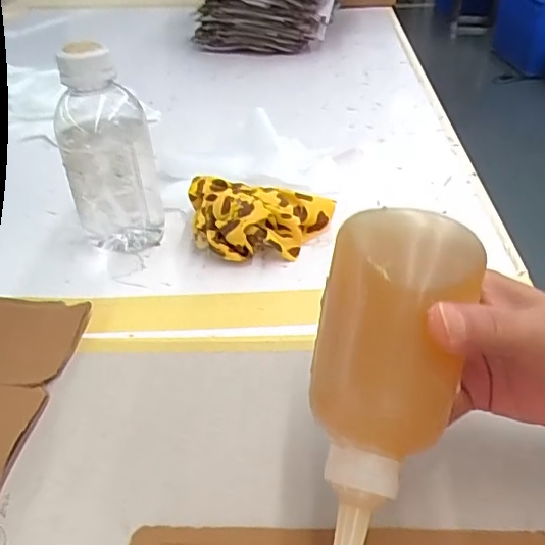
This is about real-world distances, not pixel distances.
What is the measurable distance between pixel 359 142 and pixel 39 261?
1.164 feet

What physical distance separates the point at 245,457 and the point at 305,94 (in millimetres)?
550

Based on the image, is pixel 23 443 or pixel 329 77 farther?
pixel 329 77

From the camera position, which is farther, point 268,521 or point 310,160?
point 310,160

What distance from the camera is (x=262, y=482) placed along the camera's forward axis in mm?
290

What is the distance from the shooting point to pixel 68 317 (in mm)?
408

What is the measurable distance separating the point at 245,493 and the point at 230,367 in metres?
0.089

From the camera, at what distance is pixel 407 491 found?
277 mm

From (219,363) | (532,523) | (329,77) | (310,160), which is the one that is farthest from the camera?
(329,77)

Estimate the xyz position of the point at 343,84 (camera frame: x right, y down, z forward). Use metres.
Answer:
(0.097, -0.257, 0.782)

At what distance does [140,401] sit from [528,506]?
0.700 feet

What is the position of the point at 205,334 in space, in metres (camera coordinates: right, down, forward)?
(-0.045, 0.042, 0.387)

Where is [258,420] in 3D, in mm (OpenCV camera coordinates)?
(-8, 83, 320)

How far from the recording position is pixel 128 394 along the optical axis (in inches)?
13.55

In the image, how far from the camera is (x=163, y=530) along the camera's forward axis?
0.274 meters

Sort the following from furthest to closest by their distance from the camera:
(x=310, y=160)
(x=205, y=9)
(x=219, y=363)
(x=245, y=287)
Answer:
(x=205, y=9), (x=310, y=160), (x=245, y=287), (x=219, y=363)

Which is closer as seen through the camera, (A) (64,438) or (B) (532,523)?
(B) (532,523)

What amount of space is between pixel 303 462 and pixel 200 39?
0.899 m

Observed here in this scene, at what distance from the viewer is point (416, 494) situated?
0.276 m

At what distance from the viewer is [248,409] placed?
1.077 ft

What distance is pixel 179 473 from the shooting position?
0.298m

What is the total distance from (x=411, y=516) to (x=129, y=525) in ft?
0.444

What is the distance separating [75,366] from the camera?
1.200 ft
